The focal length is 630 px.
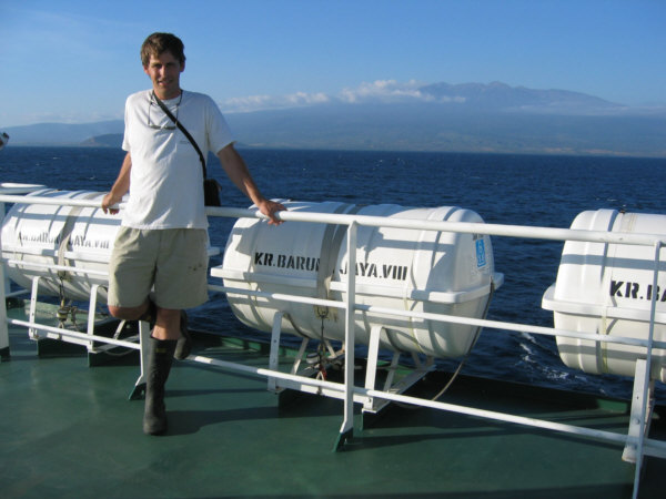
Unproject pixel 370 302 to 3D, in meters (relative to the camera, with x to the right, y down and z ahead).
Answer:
(0.22, 0.32, 3.79)

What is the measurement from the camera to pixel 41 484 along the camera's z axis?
9.75 feet

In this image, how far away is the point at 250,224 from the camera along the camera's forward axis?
13.8 feet

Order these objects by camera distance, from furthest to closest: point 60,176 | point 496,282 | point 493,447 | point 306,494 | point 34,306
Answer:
point 60,176, point 34,306, point 496,282, point 493,447, point 306,494

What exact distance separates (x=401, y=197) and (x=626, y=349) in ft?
149

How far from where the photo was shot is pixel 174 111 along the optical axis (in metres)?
3.34

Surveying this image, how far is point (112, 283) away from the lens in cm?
340

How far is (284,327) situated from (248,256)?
0.56 meters

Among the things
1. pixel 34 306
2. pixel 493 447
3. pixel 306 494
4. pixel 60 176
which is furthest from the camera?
pixel 60 176

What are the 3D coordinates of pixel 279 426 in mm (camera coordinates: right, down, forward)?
(-315, 1037, 3688)

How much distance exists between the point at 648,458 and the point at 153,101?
10.6ft

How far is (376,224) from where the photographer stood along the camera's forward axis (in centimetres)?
314

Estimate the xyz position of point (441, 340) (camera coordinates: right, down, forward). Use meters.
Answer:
(0.65, 0.55, 3.76)

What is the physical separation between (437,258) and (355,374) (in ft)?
5.09

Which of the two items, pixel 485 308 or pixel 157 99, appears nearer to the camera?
pixel 157 99

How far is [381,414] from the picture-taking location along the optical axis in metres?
3.77

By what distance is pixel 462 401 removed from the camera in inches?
165

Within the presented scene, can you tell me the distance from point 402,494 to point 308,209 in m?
1.92

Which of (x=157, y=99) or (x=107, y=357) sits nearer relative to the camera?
(x=157, y=99)

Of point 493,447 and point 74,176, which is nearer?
point 493,447

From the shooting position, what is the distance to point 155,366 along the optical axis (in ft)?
11.7

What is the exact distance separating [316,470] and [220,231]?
2332 cm

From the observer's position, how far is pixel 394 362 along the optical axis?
4.09 metres
